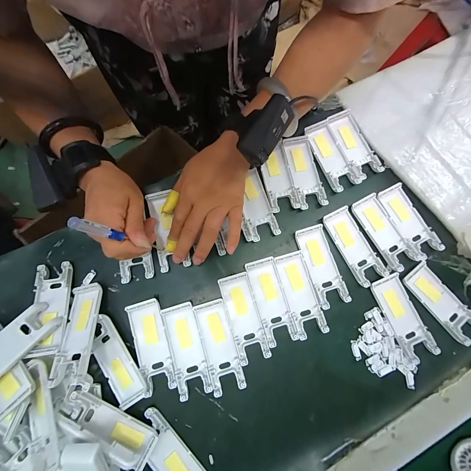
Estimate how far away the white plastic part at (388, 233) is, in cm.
31.5
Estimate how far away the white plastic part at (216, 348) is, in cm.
28.8
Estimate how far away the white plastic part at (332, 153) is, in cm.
33.5
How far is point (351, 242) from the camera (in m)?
0.307
